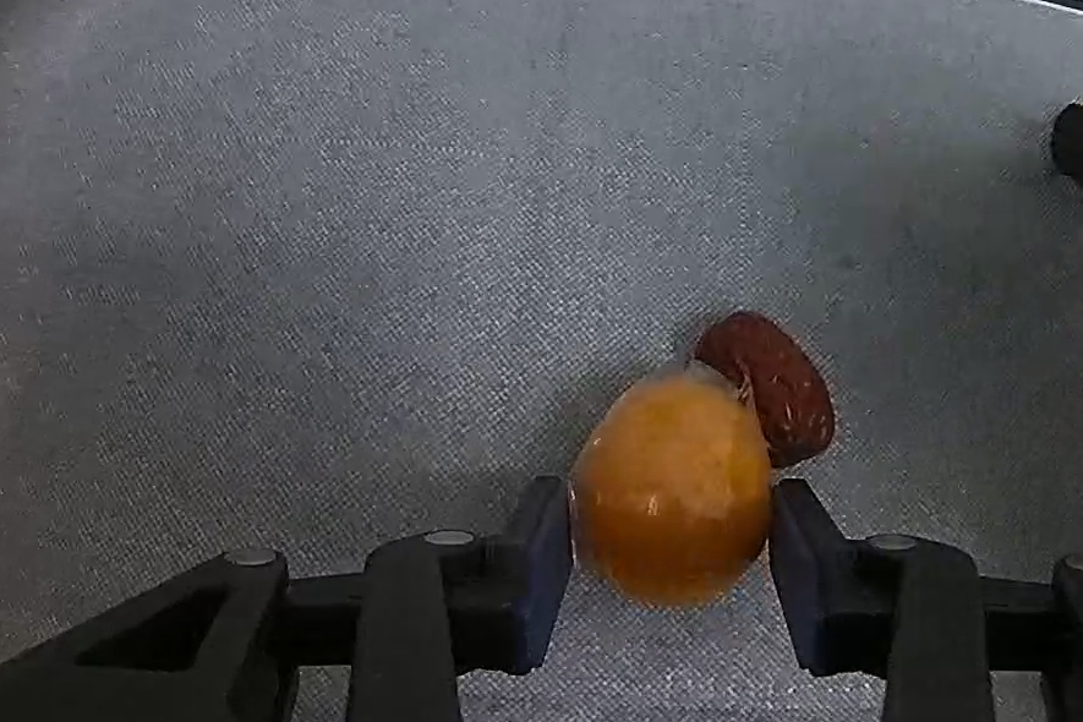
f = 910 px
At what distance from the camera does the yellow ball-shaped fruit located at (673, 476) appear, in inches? Roughly 5.5 inches from the viewpoint.
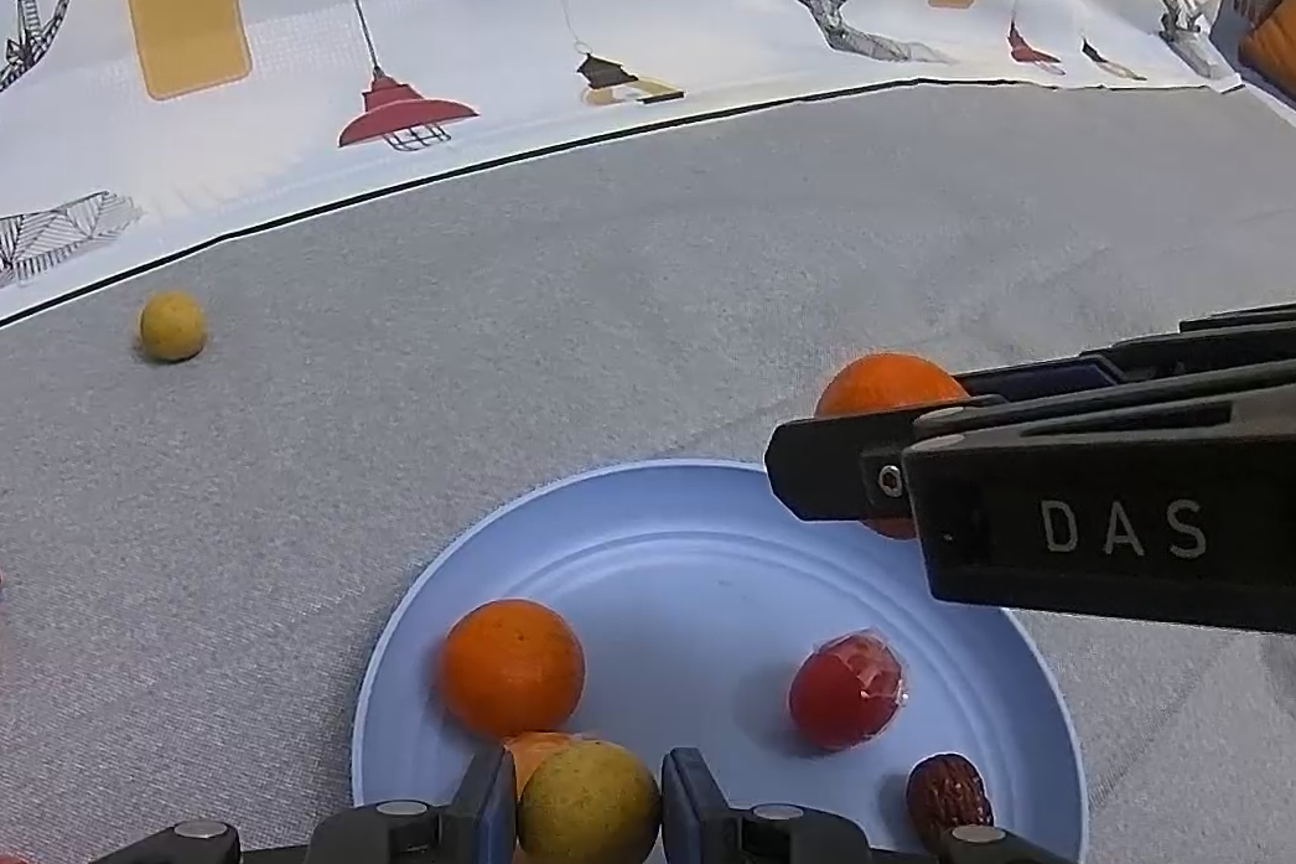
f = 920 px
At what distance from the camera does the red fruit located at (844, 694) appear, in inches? Roughly 9.5 inches from the viewpoint.
